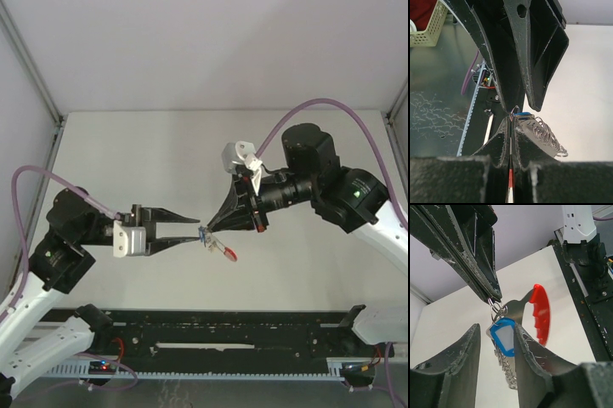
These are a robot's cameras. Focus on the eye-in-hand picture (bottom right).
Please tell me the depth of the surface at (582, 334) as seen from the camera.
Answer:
50.2 centimetres
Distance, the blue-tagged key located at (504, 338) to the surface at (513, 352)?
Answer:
1.6 centimetres
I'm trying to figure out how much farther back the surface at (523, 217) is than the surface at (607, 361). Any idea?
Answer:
31.3 centimetres
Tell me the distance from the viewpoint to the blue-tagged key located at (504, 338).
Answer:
15.3 centimetres
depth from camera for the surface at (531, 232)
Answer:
80.3 centimetres
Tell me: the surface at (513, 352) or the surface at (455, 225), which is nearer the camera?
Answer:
the surface at (455, 225)
